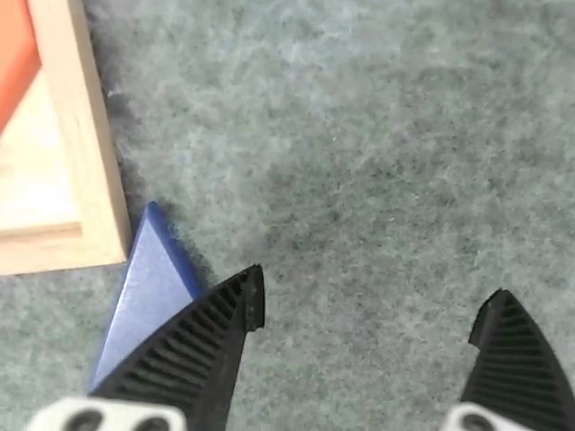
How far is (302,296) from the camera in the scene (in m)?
0.134

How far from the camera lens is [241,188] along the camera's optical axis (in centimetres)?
12.4

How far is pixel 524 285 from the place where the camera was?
5.17 inches

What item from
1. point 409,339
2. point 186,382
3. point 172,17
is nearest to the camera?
point 186,382

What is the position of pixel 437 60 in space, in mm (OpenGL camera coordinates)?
(43, 42, -114)

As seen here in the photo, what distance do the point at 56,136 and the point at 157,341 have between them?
7.0 centimetres

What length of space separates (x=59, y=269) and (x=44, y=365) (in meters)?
0.037

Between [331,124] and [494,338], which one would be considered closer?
[494,338]

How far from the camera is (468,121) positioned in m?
0.118

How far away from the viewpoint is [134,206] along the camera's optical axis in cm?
12.6

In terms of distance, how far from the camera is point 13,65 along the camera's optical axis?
109 mm

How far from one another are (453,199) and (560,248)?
0.038 m

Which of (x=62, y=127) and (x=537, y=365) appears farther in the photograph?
(x=62, y=127)

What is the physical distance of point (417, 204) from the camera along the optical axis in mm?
125

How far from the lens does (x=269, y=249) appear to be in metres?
0.130

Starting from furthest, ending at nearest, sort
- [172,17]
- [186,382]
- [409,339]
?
[409,339], [172,17], [186,382]

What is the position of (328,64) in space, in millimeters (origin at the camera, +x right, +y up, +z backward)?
(13, 41, -114)

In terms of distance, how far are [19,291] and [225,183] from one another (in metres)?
0.078

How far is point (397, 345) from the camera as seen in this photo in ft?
0.453

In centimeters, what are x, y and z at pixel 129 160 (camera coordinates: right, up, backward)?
(-4.6, 1.5, -12.3)

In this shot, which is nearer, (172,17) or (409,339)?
(172,17)

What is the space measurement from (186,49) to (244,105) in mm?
22

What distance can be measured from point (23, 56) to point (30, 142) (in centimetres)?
2.5
